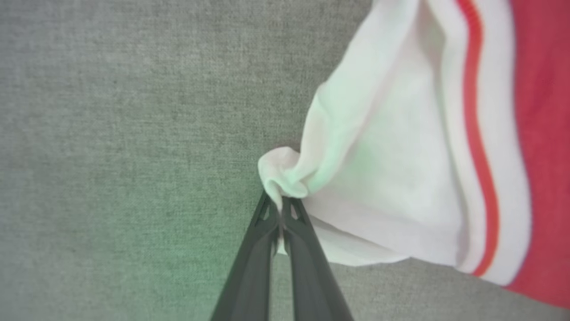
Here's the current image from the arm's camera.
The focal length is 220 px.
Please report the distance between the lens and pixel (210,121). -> 8.5 centimetres
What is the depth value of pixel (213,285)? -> 10.3 centimetres
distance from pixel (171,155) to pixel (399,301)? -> 13.9 centimetres
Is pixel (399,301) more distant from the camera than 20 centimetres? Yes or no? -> no
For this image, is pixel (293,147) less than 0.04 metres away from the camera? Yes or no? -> no
